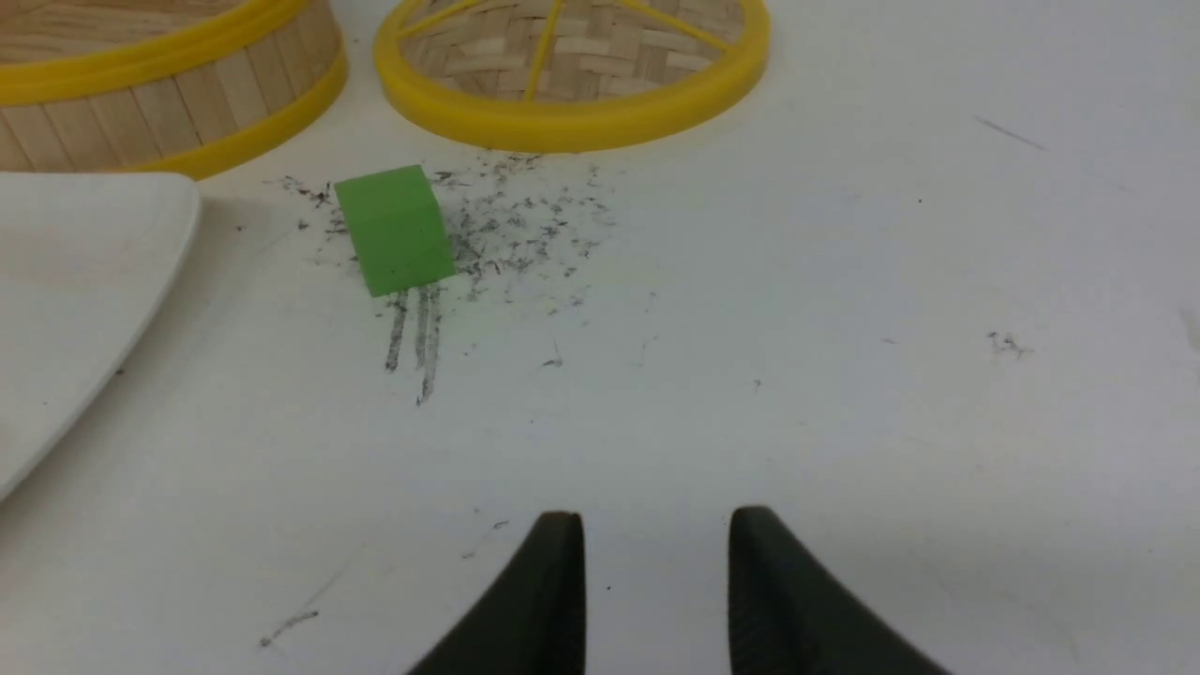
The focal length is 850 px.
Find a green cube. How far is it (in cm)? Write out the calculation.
Pixel: (393, 228)
Edges: (378, 172), (416, 287)
Span in pixels = √((416 - 378)² + (287 - 172)²) = 121 px
Physical span ≈ 4.7 cm
Depth = focal length · physical span / span in pixels = 850 · 4.7 / 121 = 33.0 cm
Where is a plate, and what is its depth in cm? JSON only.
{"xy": [83, 281], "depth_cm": 34.5}
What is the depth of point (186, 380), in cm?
31.0
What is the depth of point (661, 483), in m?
0.266
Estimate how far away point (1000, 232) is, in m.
0.351
